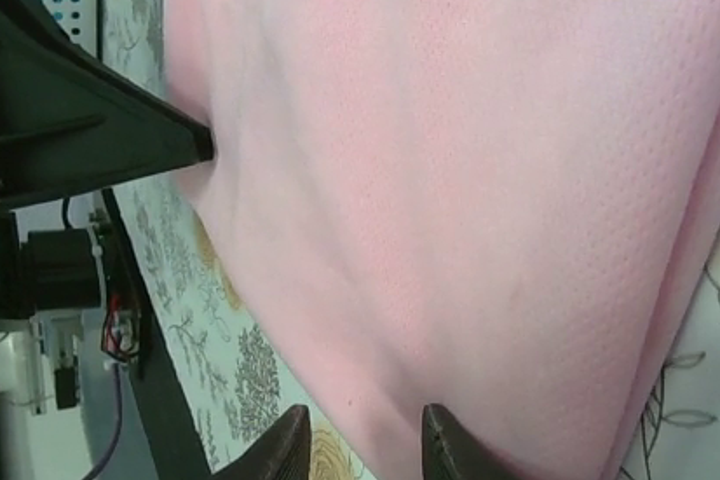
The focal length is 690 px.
Question: Sighting down the gripper, is the pink cloth at 485,114 within 0.031 m of that line?
(A) No
(B) Yes
Answer: (A) No

Question: What is the depth gap between the gripper fingertips and the pink cloth at 485,114, along the approach direction only? [meters]
Answer: 0.021 m

